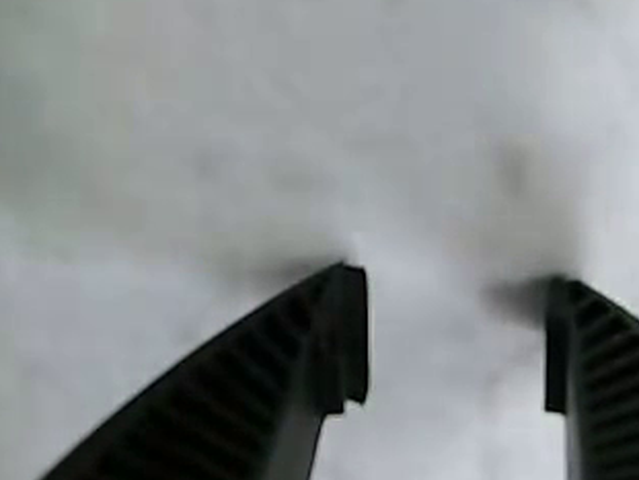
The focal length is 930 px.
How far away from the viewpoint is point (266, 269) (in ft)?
0.50

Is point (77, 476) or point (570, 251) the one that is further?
point (570, 251)

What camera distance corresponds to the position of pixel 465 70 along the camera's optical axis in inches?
5.06

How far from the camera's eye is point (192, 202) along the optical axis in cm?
14.6

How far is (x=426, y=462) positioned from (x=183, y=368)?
0.248 feet

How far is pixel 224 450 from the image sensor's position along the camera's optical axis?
0.10 m

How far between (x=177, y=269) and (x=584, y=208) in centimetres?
6.6

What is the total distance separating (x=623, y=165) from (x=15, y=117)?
0.09m

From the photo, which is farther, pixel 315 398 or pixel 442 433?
pixel 442 433

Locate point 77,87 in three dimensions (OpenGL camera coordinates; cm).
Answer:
(-3.5, 2.2, -13.6)

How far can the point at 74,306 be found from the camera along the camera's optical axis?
0.528 ft

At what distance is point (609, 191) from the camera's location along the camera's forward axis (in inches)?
5.42

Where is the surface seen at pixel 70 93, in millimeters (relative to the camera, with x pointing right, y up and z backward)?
(-36, 21, -137)

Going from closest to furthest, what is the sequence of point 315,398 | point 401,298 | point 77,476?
point 77,476
point 315,398
point 401,298

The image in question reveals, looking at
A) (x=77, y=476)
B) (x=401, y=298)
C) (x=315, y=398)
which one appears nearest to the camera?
(x=77, y=476)

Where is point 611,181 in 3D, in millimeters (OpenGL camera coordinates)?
(44, 9, -136)

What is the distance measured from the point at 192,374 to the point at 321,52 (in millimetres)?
48

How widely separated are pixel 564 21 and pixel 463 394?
0.233ft

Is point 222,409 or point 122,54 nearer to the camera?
point 222,409

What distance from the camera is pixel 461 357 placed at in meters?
0.16

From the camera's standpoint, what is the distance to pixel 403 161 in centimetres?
13.8

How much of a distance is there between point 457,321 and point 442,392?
0.02 m

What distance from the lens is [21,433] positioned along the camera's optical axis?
7.08 inches
